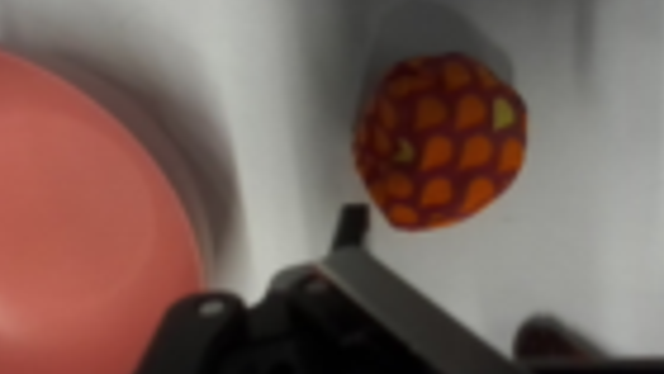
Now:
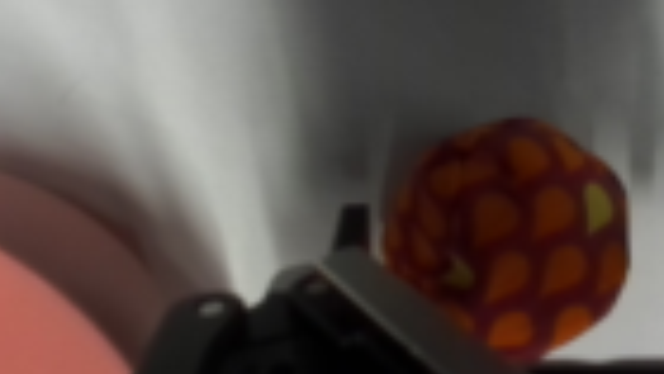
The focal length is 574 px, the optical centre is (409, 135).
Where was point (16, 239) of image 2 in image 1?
[105, 101]
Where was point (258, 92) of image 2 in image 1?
[268, 26]
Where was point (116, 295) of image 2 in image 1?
[165, 153]
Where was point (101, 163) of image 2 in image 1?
[147, 73]
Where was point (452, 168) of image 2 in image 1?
[404, 77]
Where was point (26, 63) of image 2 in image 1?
out of view
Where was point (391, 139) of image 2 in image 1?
[364, 68]
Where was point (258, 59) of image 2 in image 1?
[269, 1]
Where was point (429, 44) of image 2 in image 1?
out of view
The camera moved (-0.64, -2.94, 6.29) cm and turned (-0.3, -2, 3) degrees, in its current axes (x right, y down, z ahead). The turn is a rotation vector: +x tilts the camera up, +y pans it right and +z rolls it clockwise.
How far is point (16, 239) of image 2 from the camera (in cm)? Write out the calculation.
Same point in image 1: (105, 101)
Lens distortion: small
Without the rotation = (105, 101) rotated by (0.3, 2, -3) degrees = (129, 114)
Parallax in y = 114 - 239 = -125 px
Pixels from centre = 114 - 135 = -21 px
Depth = (focal length × move down - pixels from centre × move ahead) / parallax = (574 × (-2.94) - (-21) × 6.29) / (-125) = (-1687.56 - (-132.09)) / (-125) = -1555.47 / (-125) = 12.4 cm
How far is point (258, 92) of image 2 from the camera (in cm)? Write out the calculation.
Same point in image 1: (268, 26)
Lens distortion: small
Without the rotation = (268, 26) rotated by (0.3, 2, -3) degrees = (283, 31)
Parallax in y = 31 - 92 = -61 px
Pixels from centre = 31 - 135 = -104 px
Depth = (focal length × move down - pixels from centre × move ahead) / parallax = (574 × (-2.94) - (-104) × 6.29) / (-61) = (-1687.56 - (-654.16)) / (-61) = -1033.4 / (-61) = 16.9 cm
